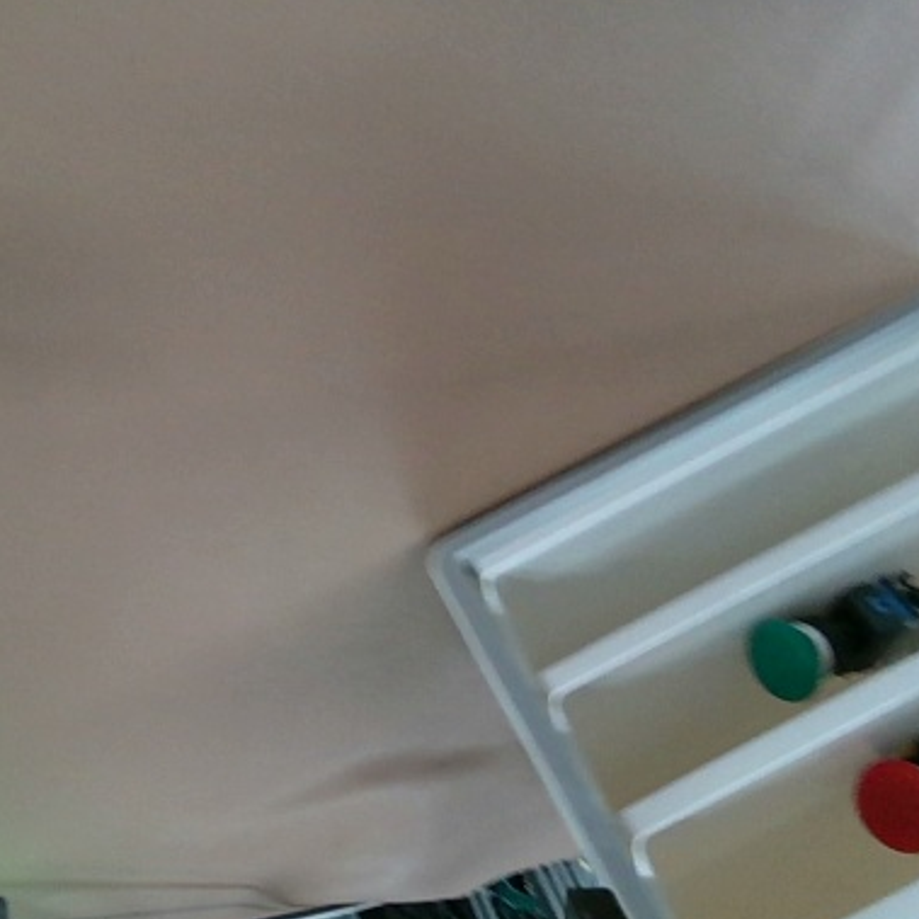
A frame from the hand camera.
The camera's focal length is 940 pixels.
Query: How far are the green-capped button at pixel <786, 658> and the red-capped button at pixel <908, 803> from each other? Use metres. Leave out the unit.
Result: 0.073
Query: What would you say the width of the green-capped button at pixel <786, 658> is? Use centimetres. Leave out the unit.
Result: 3.6
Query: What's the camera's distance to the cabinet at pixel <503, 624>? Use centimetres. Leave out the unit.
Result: 42.2
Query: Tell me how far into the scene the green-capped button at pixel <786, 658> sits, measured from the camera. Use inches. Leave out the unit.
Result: 16.1
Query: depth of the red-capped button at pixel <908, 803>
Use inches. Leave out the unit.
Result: 15.0
